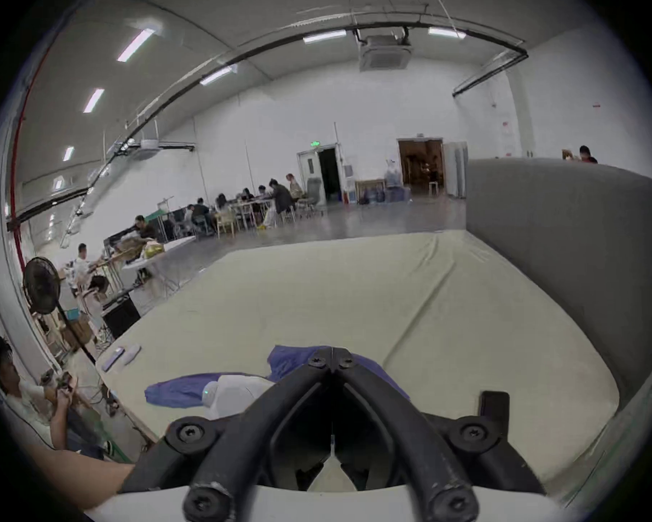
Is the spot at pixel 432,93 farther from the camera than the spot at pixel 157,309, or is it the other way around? the spot at pixel 432,93
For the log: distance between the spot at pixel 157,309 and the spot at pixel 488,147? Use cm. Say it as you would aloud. nine hundred three centimetres
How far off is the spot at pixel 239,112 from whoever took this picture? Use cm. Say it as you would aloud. six hundred eighteen centimetres
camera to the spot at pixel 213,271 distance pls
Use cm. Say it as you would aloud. one hundred thirty-four centimetres
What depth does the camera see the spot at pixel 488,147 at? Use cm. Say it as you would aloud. four hundred ninety-nine centimetres
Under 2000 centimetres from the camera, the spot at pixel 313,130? yes
